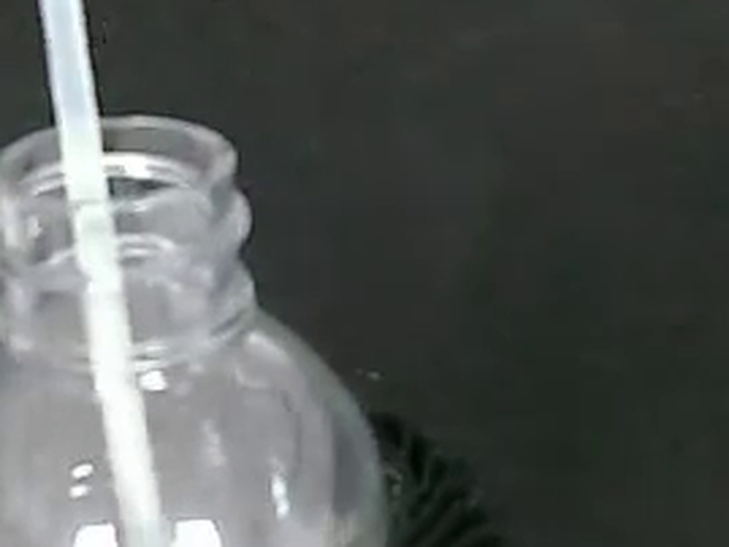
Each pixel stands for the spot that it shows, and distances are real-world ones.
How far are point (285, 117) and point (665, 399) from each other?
8.5 centimetres

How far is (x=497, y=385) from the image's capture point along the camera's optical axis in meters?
0.21

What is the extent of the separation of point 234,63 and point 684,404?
0.10 meters

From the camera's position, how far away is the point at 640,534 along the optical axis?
0.767ft

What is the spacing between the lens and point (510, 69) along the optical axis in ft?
0.62

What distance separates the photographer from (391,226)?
197 mm

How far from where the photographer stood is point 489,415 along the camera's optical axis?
0.22 meters

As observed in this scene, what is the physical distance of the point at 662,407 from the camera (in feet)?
0.73

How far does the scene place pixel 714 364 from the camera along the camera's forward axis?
22.0cm

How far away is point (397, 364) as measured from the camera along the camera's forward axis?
0.683 ft

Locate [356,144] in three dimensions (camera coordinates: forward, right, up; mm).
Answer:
(190, -1, 20)

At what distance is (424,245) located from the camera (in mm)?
200

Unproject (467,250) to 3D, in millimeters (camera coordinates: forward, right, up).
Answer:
(201, 16, 4)

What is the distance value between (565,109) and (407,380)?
51 mm

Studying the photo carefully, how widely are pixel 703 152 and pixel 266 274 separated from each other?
70mm

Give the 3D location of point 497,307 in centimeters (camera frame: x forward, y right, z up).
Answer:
(20.7, 2.1, -0.6)

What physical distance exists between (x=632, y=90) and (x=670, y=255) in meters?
0.03
